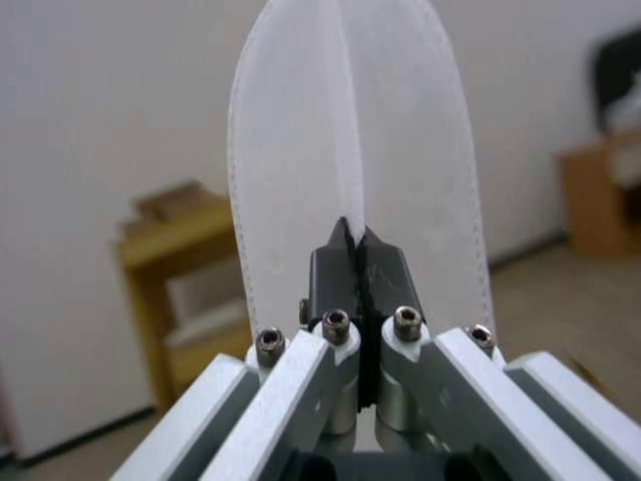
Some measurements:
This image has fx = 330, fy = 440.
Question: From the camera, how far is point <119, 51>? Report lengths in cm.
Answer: 181.4

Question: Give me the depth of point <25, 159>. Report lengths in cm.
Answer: 181.9

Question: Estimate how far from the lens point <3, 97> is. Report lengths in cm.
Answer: 179.3

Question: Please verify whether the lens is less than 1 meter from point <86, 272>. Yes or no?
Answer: No

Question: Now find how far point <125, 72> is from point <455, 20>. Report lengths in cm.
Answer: 193.9

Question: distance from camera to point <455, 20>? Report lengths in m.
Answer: 1.949

